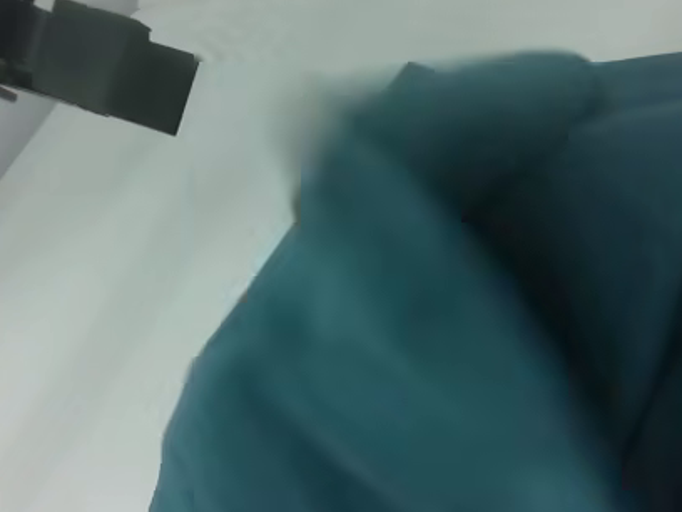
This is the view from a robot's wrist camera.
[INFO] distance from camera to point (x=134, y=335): 55.9 centimetres
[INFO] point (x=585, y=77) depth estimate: 41.8 centimetres
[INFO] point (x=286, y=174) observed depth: 56.1 centimetres
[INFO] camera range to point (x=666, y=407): 30.4 centimetres
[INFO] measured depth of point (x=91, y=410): 54.0 centimetres
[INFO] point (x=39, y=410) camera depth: 57.8 centimetres
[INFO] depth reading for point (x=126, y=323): 57.2 centimetres
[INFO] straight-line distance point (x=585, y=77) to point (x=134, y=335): 28.2 centimetres
